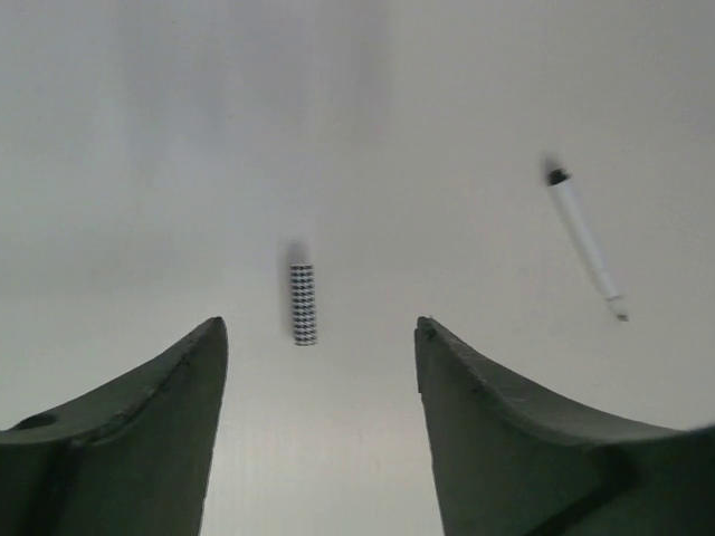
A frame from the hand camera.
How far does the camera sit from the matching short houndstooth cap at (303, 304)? It's about 0.211 metres away.
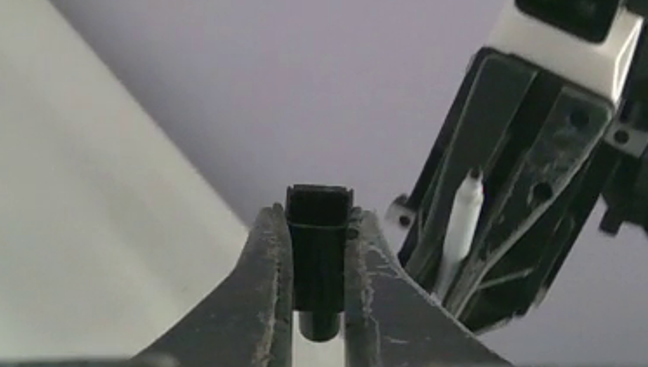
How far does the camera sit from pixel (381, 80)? It's about 0.797 metres away.
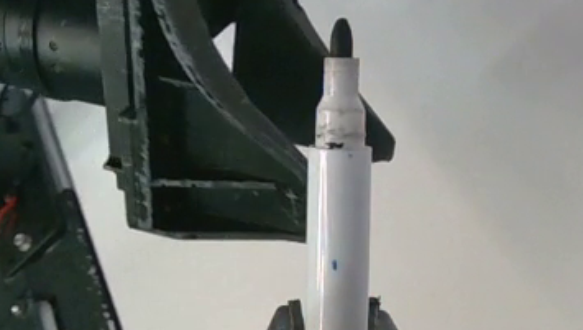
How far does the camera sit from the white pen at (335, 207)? It's about 0.108 metres away.
